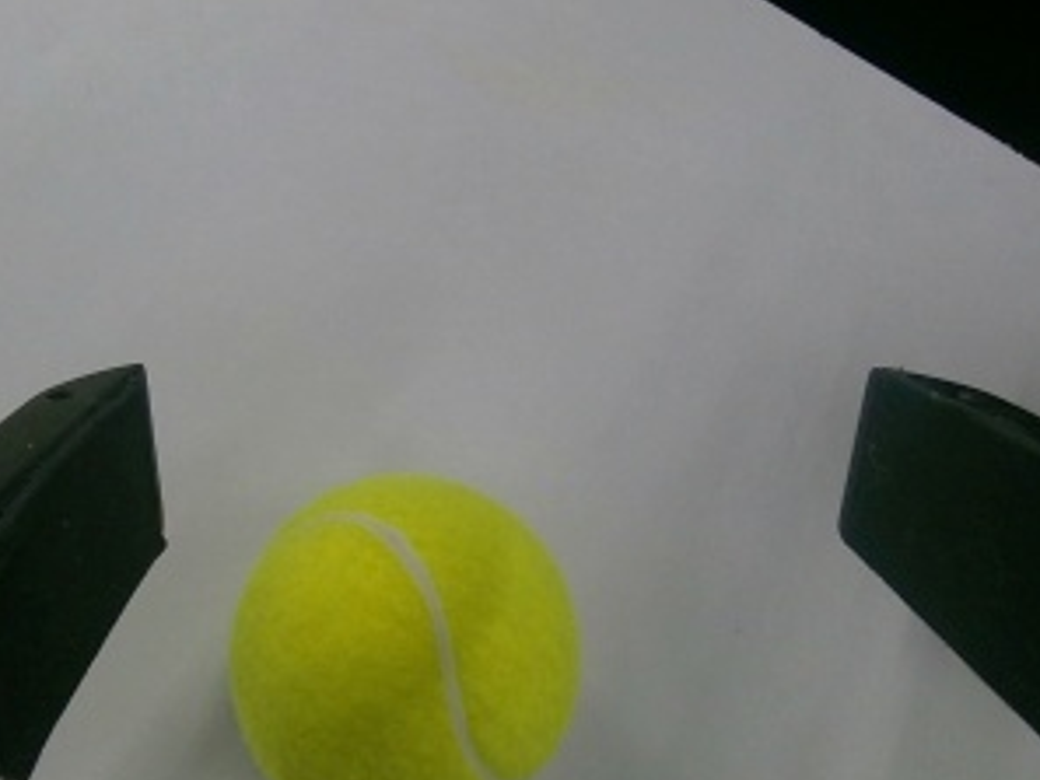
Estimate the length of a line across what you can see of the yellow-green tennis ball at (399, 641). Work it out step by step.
True size ≈ 6.0 cm
Edge pixels: (232, 641), (576, 641)
Size in the image = 576 - 232 = 344 px
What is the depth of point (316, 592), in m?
0.124
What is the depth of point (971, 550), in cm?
8.0
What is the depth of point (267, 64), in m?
0.253
